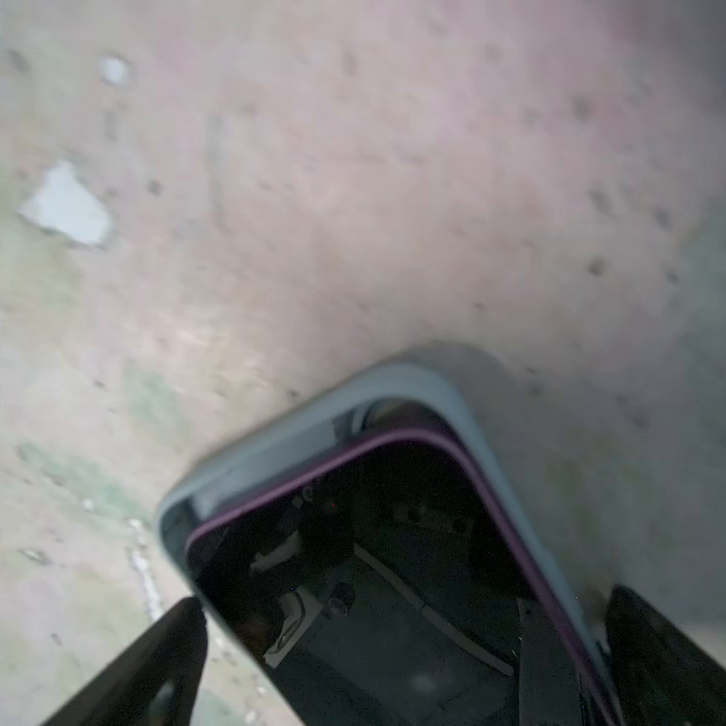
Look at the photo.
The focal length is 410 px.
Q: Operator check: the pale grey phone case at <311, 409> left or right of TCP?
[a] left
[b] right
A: [a] left
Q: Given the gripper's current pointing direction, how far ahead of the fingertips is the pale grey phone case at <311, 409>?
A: 11 millimetres
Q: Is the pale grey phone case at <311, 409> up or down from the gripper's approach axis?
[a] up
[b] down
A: [a] up
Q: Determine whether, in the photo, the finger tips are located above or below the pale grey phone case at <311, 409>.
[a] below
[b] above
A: [a] below
